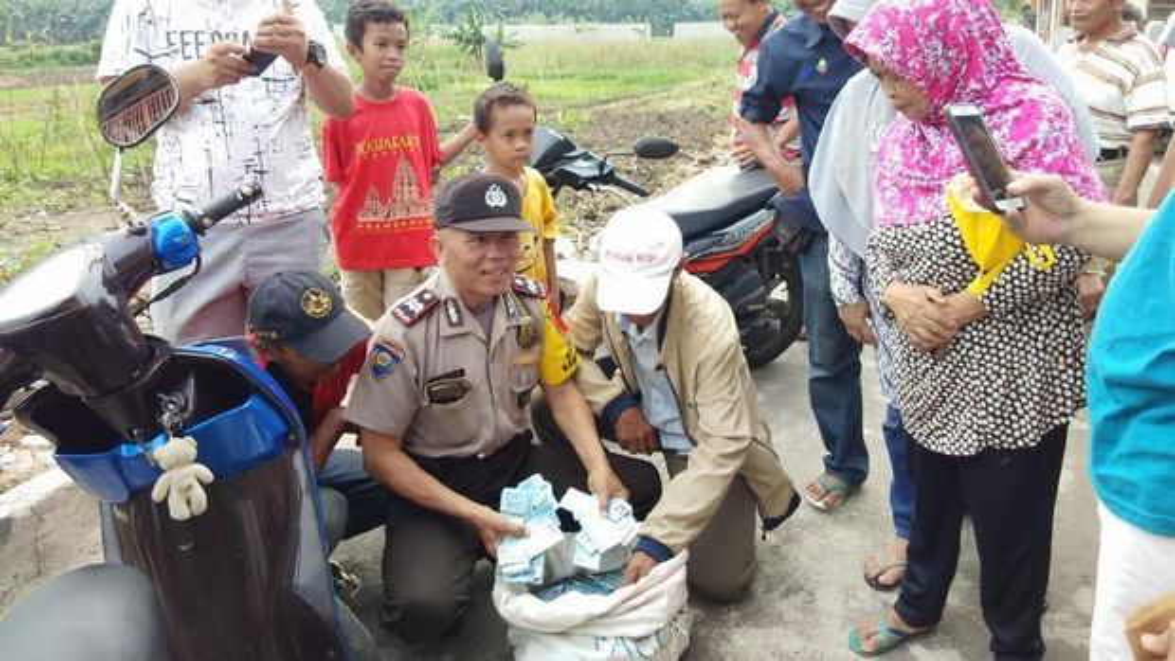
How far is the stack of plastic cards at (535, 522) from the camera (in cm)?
224.2
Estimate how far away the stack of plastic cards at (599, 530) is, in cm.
226.8
